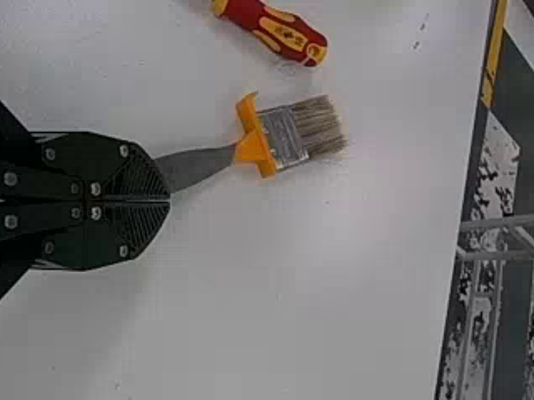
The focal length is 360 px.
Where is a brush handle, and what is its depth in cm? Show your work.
Pixel: (186, 167)
Edges: (193, 150), (202, 178)
Size in pixels = sqrt((202 - 193)^2 + (178 - 150)^2) = 29 px
Real size: about 2.0 cm
Depth = focal length * real size / size in pixels = 360 * 2.0 / 29 = 24.8 cm
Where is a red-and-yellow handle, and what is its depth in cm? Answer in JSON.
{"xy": [281, 29], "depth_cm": 28.6}
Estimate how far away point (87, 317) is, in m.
0.20
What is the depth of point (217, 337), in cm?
24.4
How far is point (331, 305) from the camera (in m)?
0.30
